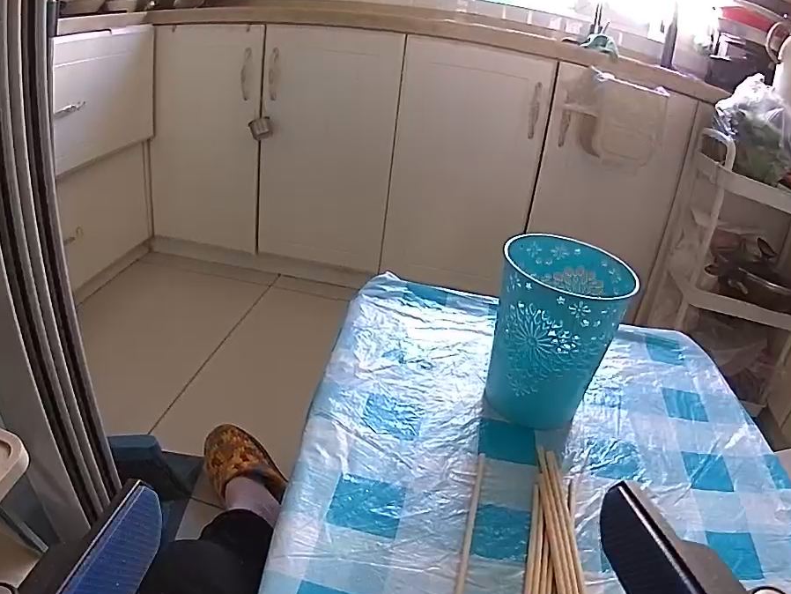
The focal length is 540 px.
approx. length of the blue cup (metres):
0.196
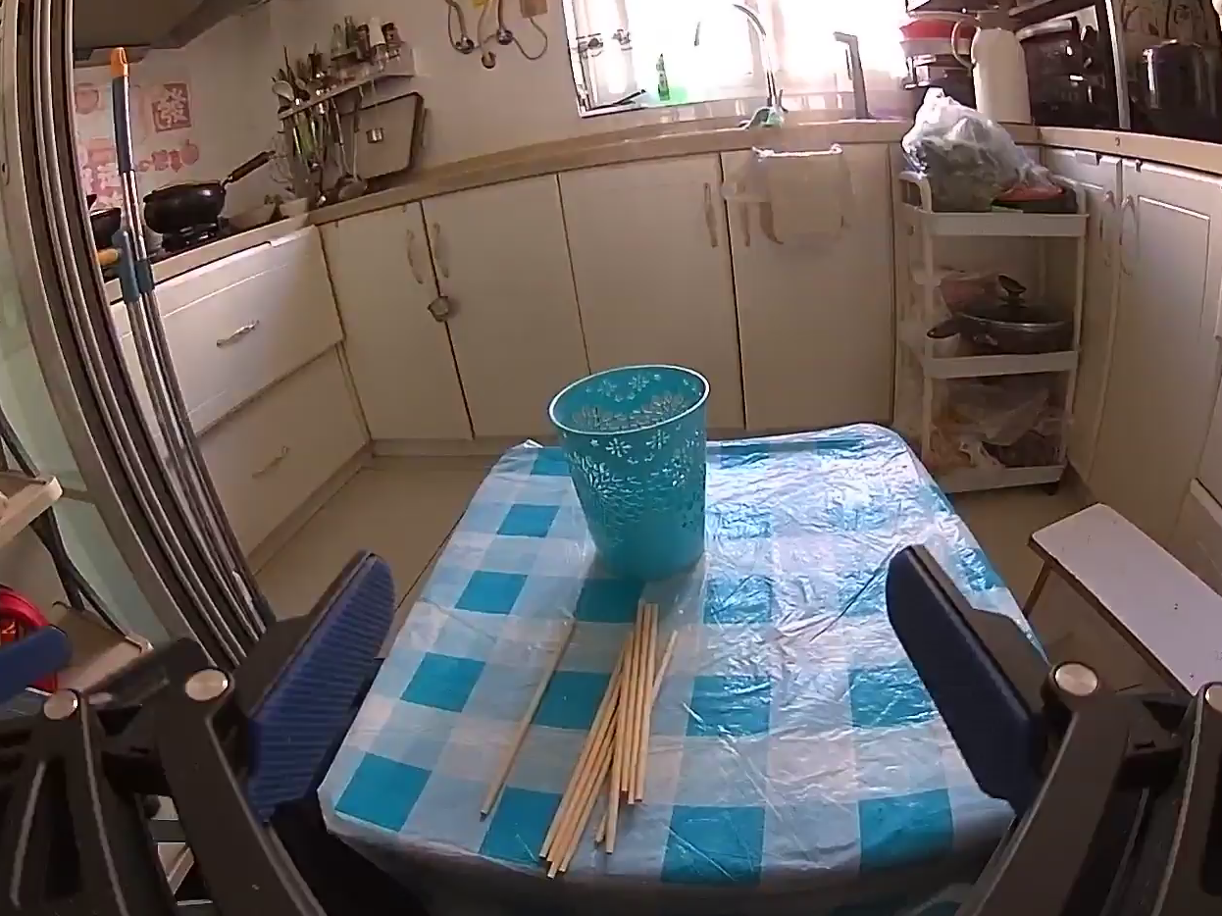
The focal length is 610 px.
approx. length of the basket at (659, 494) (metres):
0.194
